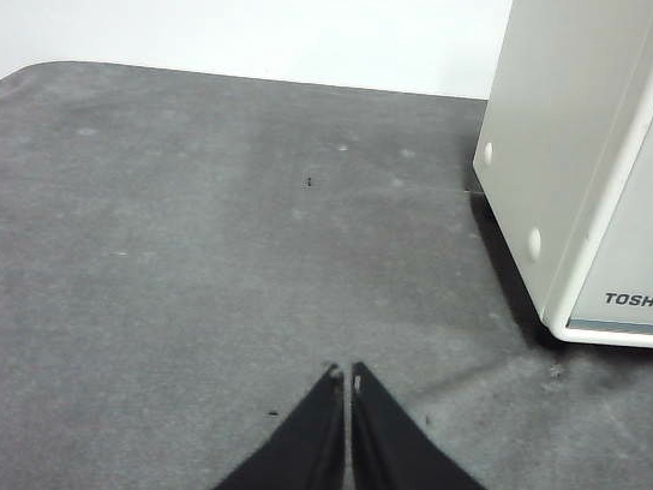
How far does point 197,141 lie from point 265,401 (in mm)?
314

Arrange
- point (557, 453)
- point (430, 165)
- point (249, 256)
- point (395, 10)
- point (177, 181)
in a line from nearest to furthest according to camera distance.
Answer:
1. point (557, 453)
2. point (249, 256)
3. point (177, 181)
4. point (430, 165)
5. point (395, 10)

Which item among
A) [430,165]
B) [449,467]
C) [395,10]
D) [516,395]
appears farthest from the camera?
[395,10]

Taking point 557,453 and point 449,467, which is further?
point 557,453

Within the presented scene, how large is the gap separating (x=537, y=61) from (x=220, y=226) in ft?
0.754

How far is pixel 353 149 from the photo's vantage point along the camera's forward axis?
0.521 metres

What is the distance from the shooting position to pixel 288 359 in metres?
0.284

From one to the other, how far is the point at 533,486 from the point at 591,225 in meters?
0.116

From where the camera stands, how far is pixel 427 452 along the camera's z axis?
3.21 inches

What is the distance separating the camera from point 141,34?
657mm

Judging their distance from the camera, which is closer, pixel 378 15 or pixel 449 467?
pixel 449 467

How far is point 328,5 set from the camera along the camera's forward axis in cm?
62.9

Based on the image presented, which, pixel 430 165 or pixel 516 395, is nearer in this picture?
pixel 516 395

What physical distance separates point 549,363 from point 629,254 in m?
0.080

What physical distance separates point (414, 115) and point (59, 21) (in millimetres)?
428

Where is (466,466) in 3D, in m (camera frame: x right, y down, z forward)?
(0.061, 0.097, 0.236)

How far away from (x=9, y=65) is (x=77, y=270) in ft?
1.591

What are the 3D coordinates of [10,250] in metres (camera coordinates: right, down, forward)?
(-0.195, 0.003, 0.346)

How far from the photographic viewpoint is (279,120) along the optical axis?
56.6 cm

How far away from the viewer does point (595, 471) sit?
9.40 inches

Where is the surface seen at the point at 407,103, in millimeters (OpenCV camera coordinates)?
(96, -168, 645)

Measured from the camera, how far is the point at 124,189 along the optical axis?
42.0 centimetres

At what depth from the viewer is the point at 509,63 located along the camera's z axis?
1.195ft
